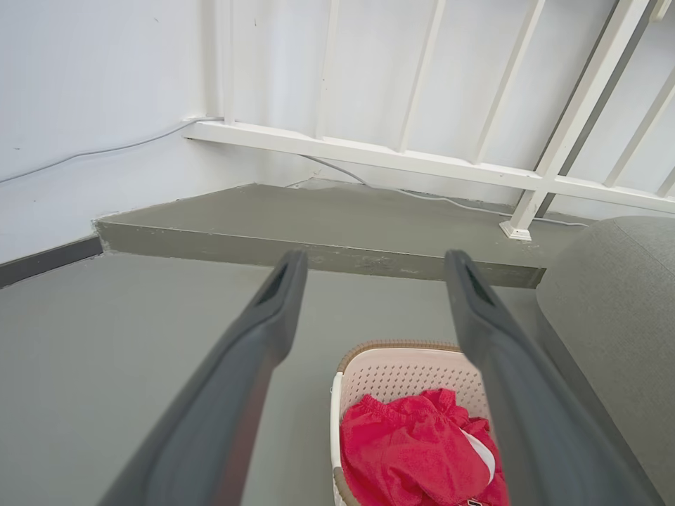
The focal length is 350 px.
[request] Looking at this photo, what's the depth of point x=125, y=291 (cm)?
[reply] Looks like 69.7 centimeters.
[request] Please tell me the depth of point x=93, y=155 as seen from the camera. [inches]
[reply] Its depth is about 25.6 inches.
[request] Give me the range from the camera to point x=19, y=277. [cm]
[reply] I'd say 67.2 centimeters.
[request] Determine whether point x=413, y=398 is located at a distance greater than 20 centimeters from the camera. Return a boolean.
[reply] true
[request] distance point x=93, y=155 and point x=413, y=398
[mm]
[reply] It comes to 708 millimeters.
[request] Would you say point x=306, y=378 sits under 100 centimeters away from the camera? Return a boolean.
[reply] true
